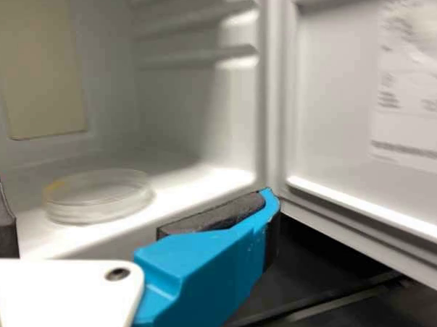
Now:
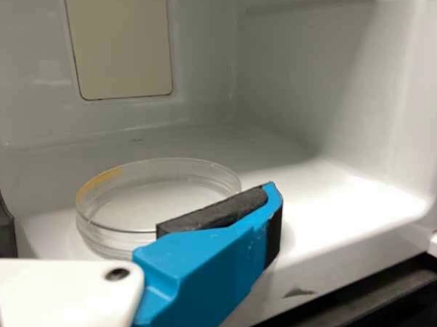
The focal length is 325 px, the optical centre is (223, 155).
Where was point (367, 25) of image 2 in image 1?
[211, 82]
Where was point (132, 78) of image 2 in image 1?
[53, 120]
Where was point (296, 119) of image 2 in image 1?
[182, 139]
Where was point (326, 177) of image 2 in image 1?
[203, 171]
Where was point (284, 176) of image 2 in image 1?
[177, 174]
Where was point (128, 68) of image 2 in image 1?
[49, 112]
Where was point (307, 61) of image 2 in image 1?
[184, 102]
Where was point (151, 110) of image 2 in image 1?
[70, 143]
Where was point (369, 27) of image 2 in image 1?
[212, 83]
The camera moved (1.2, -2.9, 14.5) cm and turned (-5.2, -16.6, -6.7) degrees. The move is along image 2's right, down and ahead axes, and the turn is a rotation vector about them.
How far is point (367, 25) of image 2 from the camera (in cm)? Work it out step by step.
Same point in image 1: (211, 82)
Lens distortion: small
Without the rotation = (211, 82) rotated by (5.2, 16.6, 6.7) degrees = (319, 52)
Disparity in x = 319 - 367 = -48 px
Pixels from centre = 319 - 223 = 96 px
Depth = (focal length * move right - pixels from centre * move ahead) / disparity = (325 * 1.2 - 96 * 14.5) / (-48) = (390 - 1392) / (-48) = -1002 / (-48) = 20.9 cm
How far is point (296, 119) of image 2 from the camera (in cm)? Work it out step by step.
Same point in image 1: (182, 139)
Lens distortion: small
Without the rotation = (182, 139) rotated by (5.2, 16.6, 6.7) degrees = (281, 110)
Disparity in x = 281 - 296 = -15 px
Pixels from centre = 281 - 223 = 58 px
Depth = (focal length * move right - pixels from centre * move ahead) / disparity = (325 * 1.2 - 58 * 14.5) / (-15) = (390 - 841) / (-15) = -451 / (-15) = 30.1 cm
